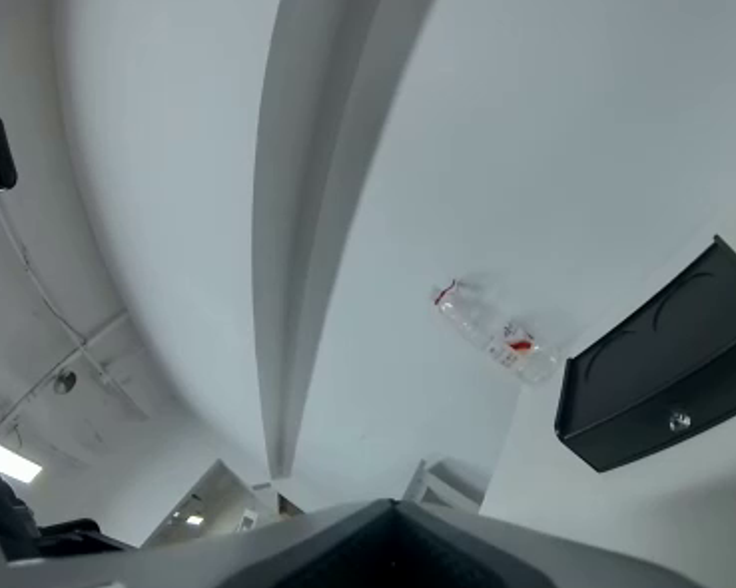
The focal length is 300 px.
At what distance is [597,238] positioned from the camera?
43.4 cm

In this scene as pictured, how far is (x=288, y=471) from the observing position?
2319 millimetres

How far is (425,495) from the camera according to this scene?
2.944 feet

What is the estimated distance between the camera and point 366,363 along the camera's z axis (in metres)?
0.934

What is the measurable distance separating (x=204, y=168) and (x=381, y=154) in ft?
1.284

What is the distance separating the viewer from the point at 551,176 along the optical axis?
0.438m

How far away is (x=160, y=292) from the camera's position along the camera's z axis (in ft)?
3.959

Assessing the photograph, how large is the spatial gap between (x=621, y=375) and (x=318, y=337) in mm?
876

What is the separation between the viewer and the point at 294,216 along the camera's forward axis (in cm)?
74.8

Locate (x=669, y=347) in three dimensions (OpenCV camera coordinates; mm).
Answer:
(270, 35, 194)

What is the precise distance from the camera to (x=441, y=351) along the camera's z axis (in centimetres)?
74.5

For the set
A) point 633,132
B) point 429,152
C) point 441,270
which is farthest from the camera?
point 441,270

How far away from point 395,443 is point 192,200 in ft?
3.536

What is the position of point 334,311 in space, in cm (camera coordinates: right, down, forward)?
(-10.0, 5.1, 88.9)

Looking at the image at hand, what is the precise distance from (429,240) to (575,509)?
0.528 metres

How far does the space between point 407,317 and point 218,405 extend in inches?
62.58

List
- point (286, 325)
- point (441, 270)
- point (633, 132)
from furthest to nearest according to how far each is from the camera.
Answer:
point (286, 325) > point (441, 270) > point (633, 132)

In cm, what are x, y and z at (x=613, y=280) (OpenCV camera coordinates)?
(42.8, -4.3, 44.2)

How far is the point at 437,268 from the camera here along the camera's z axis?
25.13 inches

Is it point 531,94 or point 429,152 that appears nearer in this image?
point 531,94

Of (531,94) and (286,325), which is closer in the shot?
(531,94)

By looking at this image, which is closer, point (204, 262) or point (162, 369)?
point (204, 262)

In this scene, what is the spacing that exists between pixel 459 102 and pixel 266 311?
72.4 centimetres
